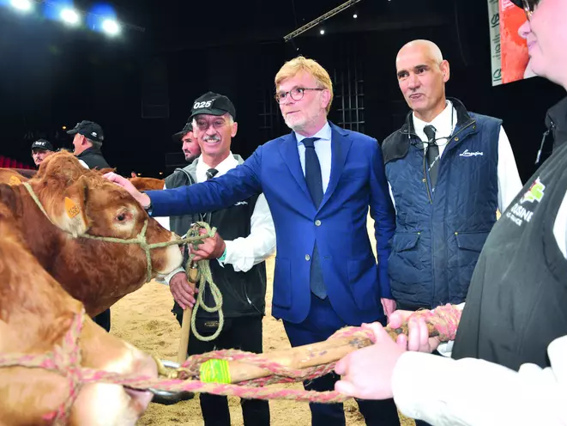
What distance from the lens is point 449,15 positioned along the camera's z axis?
10898mm

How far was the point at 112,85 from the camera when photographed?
42.8 ft

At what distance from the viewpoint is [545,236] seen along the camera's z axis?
0.69m

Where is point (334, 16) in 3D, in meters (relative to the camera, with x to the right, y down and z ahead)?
(1.37, -5.28, 11.86)

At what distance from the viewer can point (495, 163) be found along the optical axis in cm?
203

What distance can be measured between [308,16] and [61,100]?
7237 mm

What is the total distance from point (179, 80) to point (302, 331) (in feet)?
41.0

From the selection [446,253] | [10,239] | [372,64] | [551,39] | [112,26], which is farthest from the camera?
[372,64]

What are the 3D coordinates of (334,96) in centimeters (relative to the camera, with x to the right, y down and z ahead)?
(153, -343, 1301)

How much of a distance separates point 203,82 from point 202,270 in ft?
39.0

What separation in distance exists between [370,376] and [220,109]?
6.79 ft

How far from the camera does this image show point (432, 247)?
199cm

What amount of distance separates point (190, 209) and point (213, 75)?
11.7m

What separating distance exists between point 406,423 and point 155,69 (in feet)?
42.0

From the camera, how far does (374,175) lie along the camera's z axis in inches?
85.5

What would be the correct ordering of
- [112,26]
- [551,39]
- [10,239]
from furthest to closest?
1. [112,26]
2. [10,239]
3. [551,39]

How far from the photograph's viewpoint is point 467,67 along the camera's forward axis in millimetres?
11236

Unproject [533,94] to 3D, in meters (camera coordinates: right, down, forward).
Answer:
(6.37, -3.01, 11.12)

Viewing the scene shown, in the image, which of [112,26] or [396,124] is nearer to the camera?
[112,26]

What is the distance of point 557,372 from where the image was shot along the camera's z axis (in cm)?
57

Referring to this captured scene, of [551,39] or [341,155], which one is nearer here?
[551,39]

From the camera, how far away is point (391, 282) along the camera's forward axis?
2.13 m
